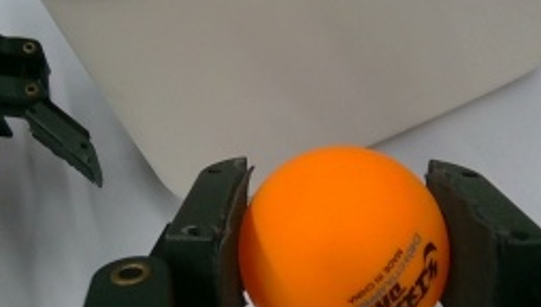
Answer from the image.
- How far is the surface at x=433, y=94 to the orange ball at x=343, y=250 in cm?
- 20 cm
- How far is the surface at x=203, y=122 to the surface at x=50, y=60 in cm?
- 20 cm
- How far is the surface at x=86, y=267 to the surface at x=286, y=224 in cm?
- 21 cm
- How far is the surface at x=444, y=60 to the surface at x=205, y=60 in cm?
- 12 cm
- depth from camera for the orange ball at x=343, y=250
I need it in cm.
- 6 cm
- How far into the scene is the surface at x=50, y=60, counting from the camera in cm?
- 33 cm
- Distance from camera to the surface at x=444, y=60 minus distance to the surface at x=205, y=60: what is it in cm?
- 6 cm
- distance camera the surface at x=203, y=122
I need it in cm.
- 19 cm
